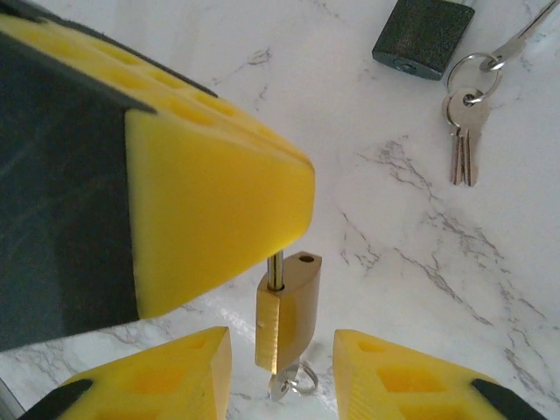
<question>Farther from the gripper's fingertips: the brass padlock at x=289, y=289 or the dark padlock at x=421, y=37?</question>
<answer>dark padlock</answer>
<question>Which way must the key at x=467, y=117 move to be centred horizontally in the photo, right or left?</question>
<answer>left</answer>
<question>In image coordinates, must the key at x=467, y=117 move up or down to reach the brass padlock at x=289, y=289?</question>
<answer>down</answer>
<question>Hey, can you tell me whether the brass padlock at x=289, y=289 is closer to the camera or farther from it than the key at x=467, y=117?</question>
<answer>closer</answer>
